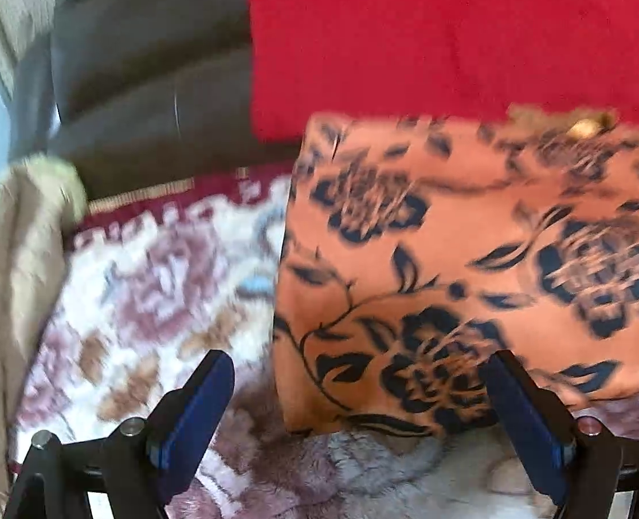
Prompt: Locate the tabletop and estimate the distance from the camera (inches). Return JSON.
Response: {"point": null, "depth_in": null}

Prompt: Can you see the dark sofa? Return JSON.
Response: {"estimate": true}

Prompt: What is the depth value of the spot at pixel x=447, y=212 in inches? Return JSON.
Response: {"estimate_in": 8.0}

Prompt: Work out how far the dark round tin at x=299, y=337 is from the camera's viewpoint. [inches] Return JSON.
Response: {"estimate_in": null}

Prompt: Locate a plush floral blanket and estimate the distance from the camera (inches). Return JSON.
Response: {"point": [153, 288], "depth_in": 11.4}

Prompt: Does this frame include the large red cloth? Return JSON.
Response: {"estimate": true}

